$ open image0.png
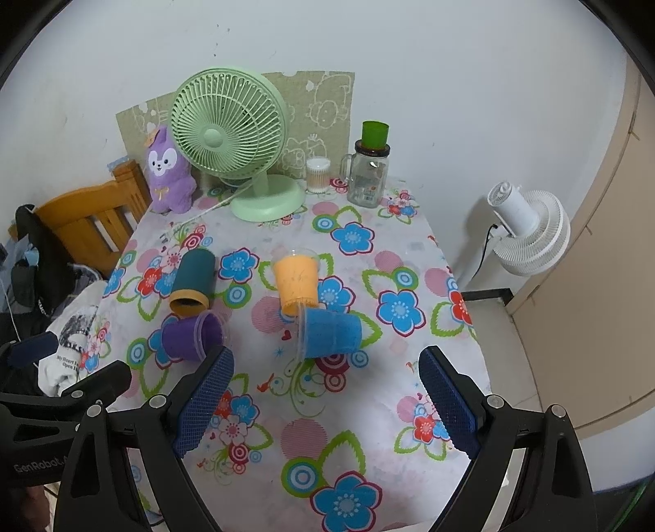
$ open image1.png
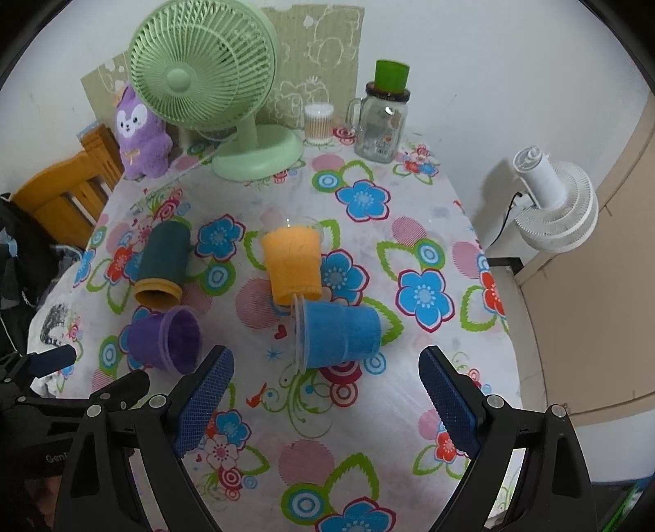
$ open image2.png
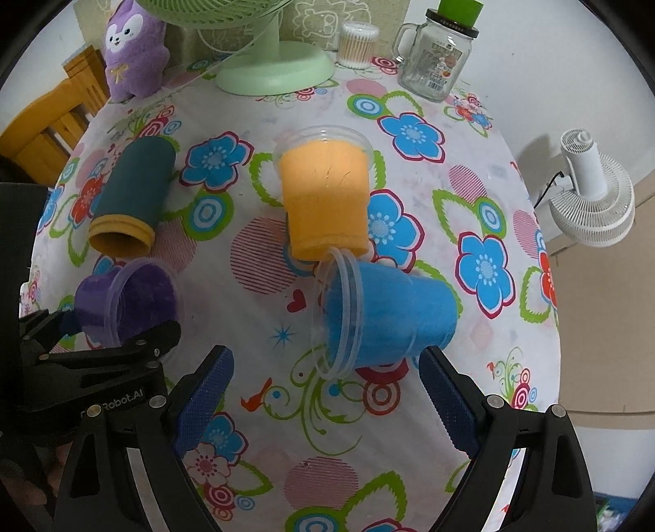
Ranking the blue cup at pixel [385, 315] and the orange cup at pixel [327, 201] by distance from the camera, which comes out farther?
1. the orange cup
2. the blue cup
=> 1
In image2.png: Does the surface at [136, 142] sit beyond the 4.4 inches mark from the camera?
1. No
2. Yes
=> 2
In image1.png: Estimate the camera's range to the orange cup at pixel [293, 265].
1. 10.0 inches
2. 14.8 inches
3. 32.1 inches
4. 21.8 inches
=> 1
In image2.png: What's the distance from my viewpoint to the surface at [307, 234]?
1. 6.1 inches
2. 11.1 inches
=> 1
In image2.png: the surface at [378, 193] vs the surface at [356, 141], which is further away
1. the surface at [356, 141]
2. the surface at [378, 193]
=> 2
